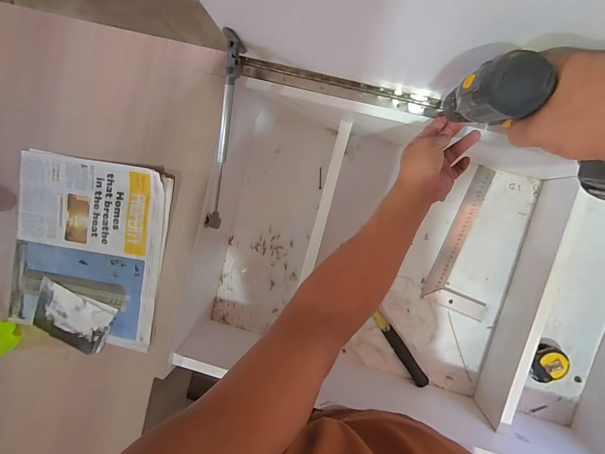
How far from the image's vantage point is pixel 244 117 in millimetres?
646

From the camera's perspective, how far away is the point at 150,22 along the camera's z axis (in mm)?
1283

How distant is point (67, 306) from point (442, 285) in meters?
0.73

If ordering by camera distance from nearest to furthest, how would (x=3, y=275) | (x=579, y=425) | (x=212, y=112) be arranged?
(x=212, y=112)
(x=3, y=275)
(x=579, y=425)

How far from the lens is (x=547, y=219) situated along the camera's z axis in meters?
0.61

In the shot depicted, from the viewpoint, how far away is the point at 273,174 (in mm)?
676

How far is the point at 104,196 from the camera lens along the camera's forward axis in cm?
51.2

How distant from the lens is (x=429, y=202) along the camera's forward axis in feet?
1.38

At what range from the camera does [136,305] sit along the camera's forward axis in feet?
1.74

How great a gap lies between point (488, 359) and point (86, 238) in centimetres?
82.6

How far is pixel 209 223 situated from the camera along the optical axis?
0.54 m

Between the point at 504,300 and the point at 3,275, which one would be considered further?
the point at 504,300

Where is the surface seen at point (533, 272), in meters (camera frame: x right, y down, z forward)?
(0.478, 0.094, 0.629)

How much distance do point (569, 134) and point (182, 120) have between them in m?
0.49

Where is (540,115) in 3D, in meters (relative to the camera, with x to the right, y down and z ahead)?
(0.206, -0.096, 0.263)

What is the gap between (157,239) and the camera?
0.51m

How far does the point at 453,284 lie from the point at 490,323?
0.359 feet

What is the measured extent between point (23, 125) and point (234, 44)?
16.92 inches

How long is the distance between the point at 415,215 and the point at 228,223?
1.379ft

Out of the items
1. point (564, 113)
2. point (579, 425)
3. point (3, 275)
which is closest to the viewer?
point (564, 113)

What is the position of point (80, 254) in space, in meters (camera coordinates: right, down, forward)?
(-0.388, 0.047, 0.533)

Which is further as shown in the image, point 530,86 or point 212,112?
point 212,112

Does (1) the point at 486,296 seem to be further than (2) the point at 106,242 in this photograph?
Yes
